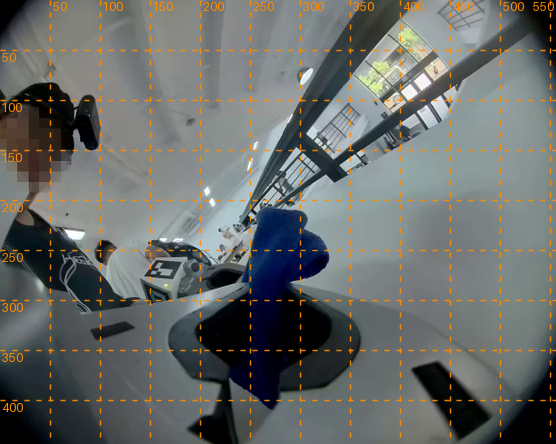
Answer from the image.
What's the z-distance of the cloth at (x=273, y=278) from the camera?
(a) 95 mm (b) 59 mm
a
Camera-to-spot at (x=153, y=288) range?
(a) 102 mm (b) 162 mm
b
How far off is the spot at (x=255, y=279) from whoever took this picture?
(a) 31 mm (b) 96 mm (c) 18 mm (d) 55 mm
b
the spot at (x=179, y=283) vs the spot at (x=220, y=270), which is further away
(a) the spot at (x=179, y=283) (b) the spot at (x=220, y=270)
b
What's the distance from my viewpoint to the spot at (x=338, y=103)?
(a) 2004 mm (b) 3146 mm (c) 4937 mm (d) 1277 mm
c
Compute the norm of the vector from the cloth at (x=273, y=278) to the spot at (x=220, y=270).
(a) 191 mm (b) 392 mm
a
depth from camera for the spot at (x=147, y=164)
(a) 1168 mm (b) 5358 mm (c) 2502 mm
c
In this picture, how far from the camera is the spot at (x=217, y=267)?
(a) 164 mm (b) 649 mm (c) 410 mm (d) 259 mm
d
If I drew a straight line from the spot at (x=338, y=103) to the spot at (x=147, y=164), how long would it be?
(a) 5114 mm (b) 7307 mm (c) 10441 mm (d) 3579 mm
b
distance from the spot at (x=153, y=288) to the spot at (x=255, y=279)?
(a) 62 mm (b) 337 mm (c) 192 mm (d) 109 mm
c
